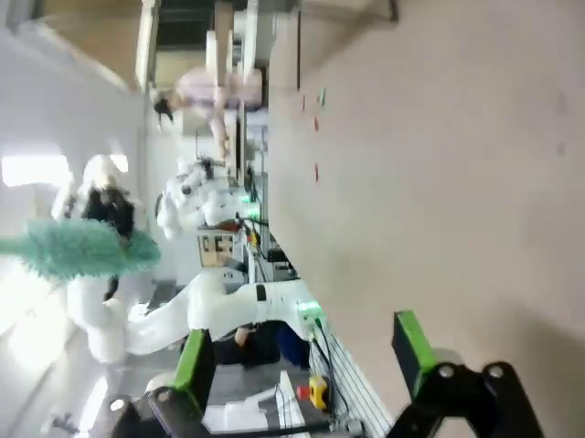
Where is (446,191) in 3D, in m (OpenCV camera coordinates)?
(0.124, -0.029, 0.237)

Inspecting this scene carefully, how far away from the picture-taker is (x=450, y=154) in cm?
22.8

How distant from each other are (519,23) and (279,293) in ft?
2.696

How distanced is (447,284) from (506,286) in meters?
0.063

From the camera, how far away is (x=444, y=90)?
22.4 cm

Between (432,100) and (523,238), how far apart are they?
138mm

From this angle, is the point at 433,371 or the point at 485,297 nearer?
the point at 433,371

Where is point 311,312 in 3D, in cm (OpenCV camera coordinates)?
(6.7, 22.4, 86.9)

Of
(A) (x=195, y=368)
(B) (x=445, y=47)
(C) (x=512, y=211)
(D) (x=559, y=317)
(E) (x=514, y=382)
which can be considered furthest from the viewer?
(B) (x=445, y=47)

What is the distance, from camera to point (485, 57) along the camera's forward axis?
175 mm

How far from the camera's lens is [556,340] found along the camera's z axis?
12.9cm

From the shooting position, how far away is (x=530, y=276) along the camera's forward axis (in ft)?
0.514

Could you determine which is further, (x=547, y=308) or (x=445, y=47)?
(x=445, y=47)

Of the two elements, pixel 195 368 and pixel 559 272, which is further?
pixel 559 272

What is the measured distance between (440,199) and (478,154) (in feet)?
0.180

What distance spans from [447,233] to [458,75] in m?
0.121

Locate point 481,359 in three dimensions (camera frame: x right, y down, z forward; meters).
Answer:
(0.137, 0.092, 0.194)

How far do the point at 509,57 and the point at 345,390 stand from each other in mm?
762

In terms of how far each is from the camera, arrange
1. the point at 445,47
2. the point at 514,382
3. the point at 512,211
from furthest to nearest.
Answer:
the point at 445,47 > the point at 512,211 > the point at 514,382

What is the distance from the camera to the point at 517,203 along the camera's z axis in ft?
0.550

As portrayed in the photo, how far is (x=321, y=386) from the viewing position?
2.820ft

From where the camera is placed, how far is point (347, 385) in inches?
27.90

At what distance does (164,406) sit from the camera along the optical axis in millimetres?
80
